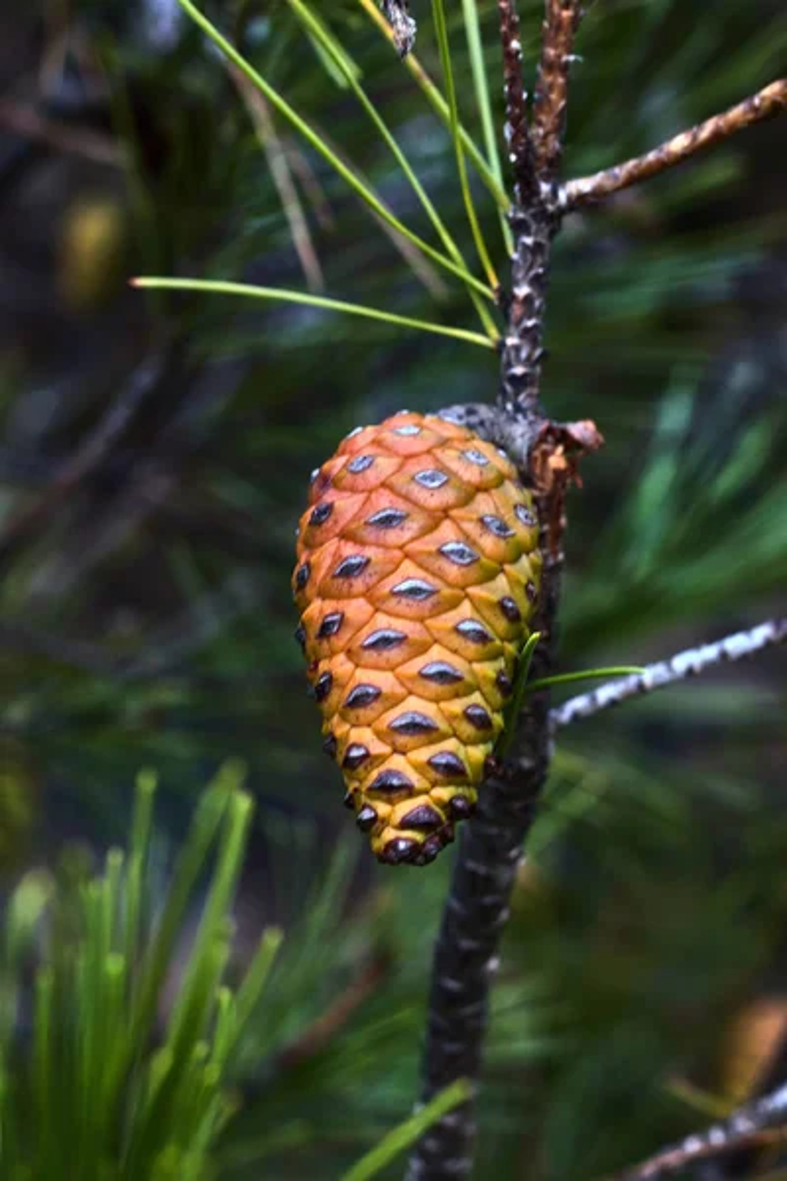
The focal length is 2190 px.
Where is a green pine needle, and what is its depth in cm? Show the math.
Location: (309, 304)
Opposite edges: (132, 280), (494, 343)
Apparent size = √((494 − 132)² + (343 − 280)²) = 367 px
Real size ≈ 7.3 cm
Depth = focal length × real size ÷ apparent size = 2190 × 7.3 ÷ 367 = 43.6 cm
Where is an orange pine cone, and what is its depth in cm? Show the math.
Location: (416, 619)
Opposite edges: (408, 859), (420, 418)
Apparent size = √((420 − 408)² + (859 − 418)²) = 441 px
Real size ≈ 8.1 cm
Depth = focal length × real size ÷ apparent size = 2190 × 8.1 ÷ 441 = 40.2 cm
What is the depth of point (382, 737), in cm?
38.9
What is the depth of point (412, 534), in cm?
40.6
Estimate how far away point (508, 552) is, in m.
0.404
